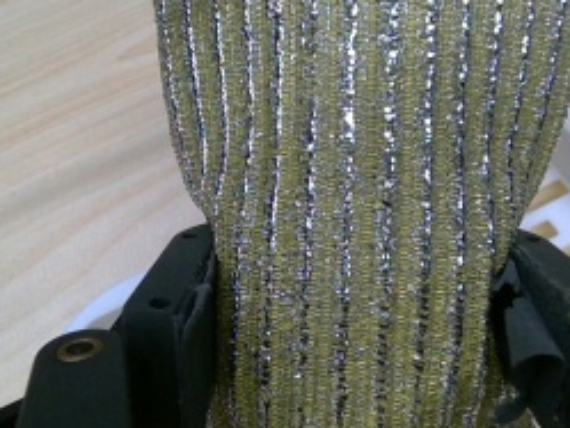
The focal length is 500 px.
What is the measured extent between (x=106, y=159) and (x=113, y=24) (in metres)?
0.061

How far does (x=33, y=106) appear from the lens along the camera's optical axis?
0.190 metres

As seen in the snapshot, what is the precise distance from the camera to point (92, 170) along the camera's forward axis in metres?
0.175

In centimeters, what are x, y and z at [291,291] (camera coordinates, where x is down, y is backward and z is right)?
(1.2, -7.8, 0.1)

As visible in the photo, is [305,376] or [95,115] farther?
[95,115]

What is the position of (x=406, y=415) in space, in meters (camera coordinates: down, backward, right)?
(0.031, -0.075, 0.019)

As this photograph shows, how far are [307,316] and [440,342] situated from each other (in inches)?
0.82

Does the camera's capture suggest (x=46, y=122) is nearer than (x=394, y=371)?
No

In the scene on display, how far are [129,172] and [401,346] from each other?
12.6cm

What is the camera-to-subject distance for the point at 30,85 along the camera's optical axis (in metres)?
0.194

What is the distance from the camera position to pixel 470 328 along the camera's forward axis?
0.245ft

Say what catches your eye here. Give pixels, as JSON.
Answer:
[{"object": "gold-and-silver ribbed cloth", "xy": [365, 225]}]

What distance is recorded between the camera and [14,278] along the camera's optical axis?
0.535 feet

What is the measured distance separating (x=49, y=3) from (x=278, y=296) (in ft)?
0.619

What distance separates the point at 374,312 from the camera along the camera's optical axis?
0.075 m

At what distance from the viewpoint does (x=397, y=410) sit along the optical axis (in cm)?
7.5

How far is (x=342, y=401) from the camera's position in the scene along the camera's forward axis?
0.076 meters
